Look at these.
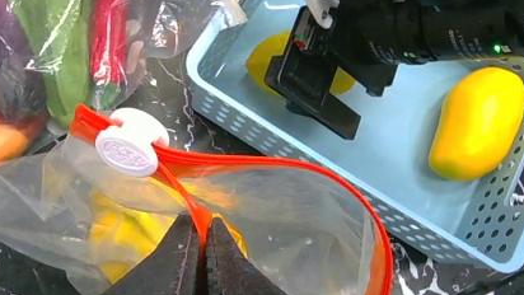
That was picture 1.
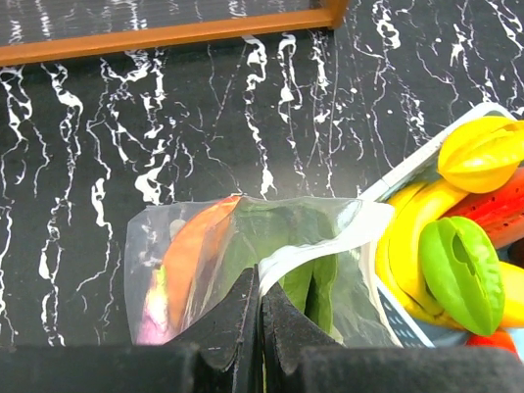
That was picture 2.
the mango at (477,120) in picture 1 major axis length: 109mm.
